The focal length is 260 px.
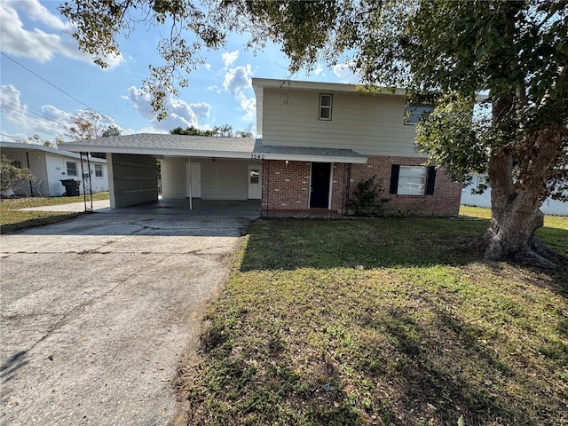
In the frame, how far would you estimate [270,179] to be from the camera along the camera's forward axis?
10.0 metres

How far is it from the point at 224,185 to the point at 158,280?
12.1m

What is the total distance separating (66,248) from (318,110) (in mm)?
9017

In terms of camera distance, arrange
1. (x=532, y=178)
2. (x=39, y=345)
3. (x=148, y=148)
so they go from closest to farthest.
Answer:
(x=39, y=345) < (x=532, y=178) < (x=148, y=148)

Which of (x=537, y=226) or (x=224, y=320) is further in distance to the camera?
(x=537, y=226)

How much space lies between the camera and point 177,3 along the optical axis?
4.56 meters

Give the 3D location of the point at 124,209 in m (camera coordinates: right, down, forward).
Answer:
(-6.93, -0.14, 11.20)

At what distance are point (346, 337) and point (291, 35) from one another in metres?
5.05

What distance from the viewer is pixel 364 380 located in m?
2.17

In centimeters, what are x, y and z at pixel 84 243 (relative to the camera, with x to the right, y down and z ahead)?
(-467, 72, 602)

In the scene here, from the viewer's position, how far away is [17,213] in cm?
932

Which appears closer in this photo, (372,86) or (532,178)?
(532,178)

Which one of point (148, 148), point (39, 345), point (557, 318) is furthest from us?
point (148, 148)

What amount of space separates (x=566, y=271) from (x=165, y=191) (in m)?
17.4

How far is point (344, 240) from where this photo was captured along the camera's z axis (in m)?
6.57

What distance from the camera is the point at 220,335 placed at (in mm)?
2689

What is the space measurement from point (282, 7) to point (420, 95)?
345 cm

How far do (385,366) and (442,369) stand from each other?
508 mm

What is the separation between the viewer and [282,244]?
6.16 m

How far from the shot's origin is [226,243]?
6379 millimetres

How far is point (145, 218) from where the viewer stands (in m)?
9.33

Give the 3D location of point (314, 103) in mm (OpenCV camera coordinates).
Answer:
(1201, -4298, 10086)

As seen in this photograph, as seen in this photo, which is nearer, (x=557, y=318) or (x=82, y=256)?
(x=557, y=318)
